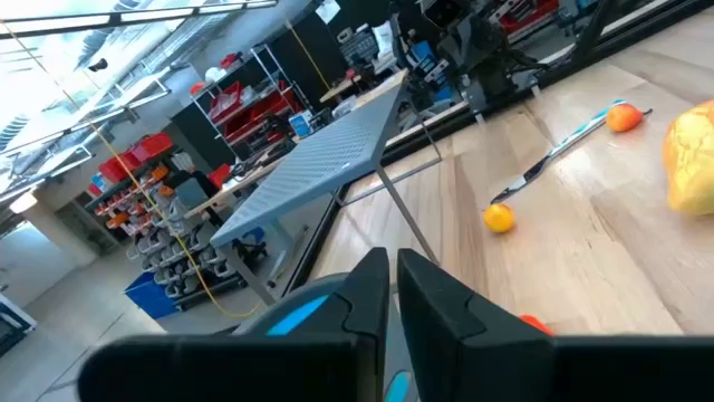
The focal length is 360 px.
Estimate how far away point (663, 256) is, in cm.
26.5
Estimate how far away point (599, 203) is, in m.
0.345
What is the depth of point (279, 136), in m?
2.909
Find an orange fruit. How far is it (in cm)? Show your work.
Pixel: (497, 213)
Endpoints: (492, 204), (505, 231)
Size in pixels = √((505 - 492)² + (231 - 204)²) = 30 px
Physical size ≈ 3.1 cm
Distance = focal length × physical size / size in pixels = 360 × 3.1 / 30 = 37.2 cm
